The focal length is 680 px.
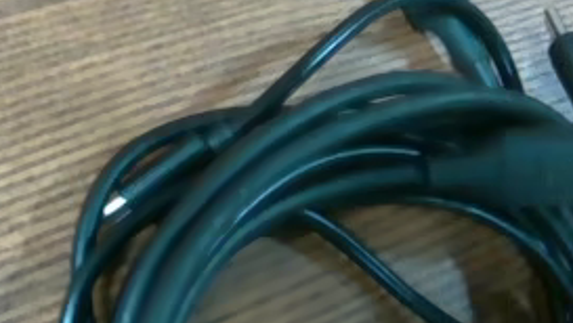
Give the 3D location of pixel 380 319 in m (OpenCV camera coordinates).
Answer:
(0.017, 0.030, 0.129)

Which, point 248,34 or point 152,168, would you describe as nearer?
point 152,168

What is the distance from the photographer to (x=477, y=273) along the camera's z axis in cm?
13.9

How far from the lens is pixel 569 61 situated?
0.450 feet

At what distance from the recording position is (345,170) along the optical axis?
11.5cm

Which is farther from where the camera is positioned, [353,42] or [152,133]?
[353,42]

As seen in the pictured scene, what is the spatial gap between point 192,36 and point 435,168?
51 millimetres

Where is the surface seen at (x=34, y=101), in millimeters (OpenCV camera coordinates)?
(-44, -10, 114)

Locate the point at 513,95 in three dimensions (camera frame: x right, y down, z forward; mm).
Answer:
(37, -11, 120)

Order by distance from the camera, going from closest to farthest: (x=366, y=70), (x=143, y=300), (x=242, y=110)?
(x=143, y=300) → (x=242, y=110) → (x=366, y=70)

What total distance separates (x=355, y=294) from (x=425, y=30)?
0.058 m

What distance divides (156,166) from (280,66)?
3.7cm

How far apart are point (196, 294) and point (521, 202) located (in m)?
0.059

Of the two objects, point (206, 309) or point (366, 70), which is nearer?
point (206, 309)

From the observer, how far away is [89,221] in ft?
0.350

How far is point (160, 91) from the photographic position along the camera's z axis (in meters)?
0.123

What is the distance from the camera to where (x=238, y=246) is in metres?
0.105

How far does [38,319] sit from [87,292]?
11 millimetres

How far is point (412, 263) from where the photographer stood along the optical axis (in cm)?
13.4

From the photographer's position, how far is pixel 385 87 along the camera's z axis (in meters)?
0.115

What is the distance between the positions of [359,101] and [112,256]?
0.047 meters

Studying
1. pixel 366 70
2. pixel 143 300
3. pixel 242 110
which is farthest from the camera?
pixel 366 70

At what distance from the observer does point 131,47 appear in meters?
0.123
